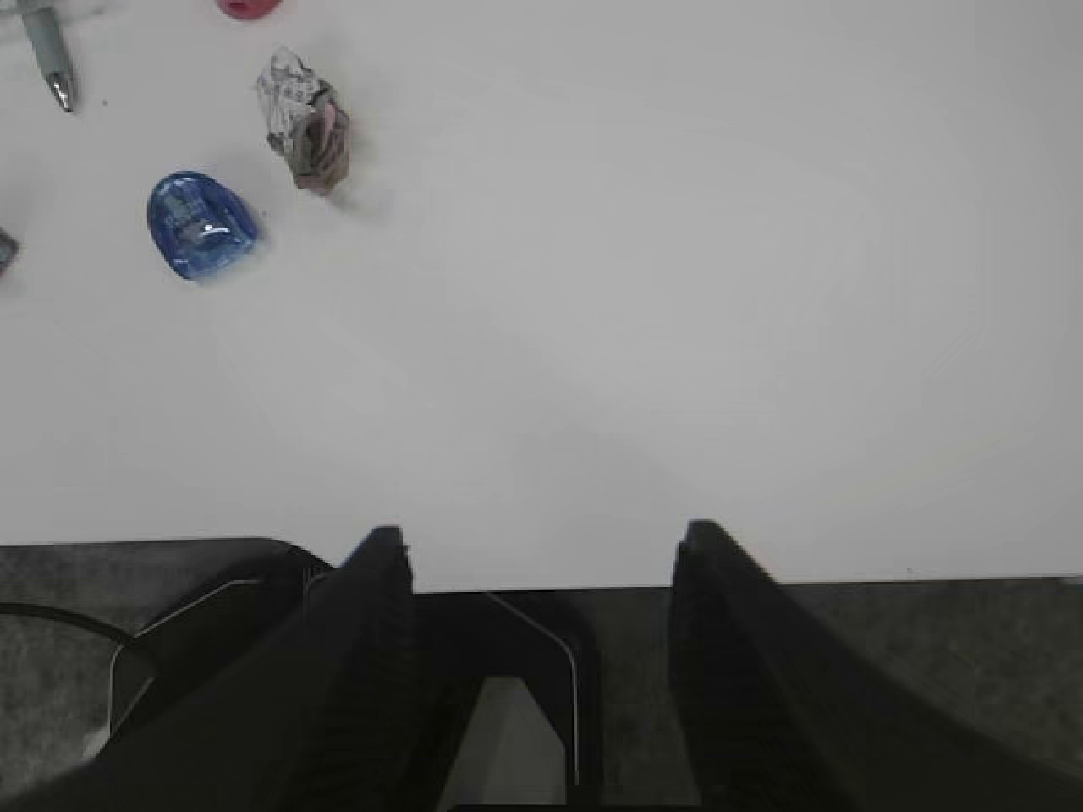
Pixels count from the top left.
Jaw opening for the blue pencil sharpener?
=> 4 centimetres.
